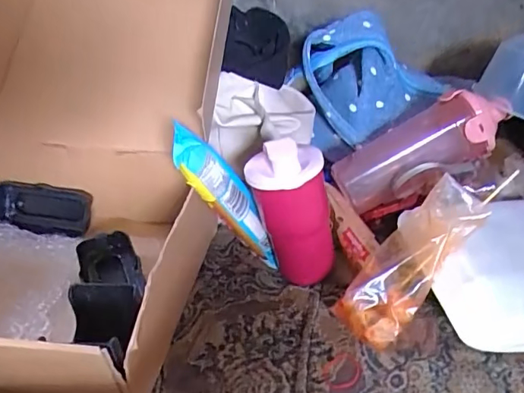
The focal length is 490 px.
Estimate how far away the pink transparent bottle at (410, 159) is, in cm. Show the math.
Endpoints: (346, 199), (505, 101)
Real size ≈ 22.5 cm
Size in the image = √((505 − 346)² + (199 − 101)²) = 187 px
Distance from the camera = focal length × real size / size in the image = 490 × 22.5 / 187 = 59.0 cm
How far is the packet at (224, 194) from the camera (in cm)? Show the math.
Endpoints: (172, 153), (277, 264)
Real size ≈ 15.4 cm
Size in the image = √((277 − 172)² + (264 − 153)²) = 153 px
Distance from the camera = focal length × real size / size in the image = 490 × 15.4 / 153 = 49.3 cm
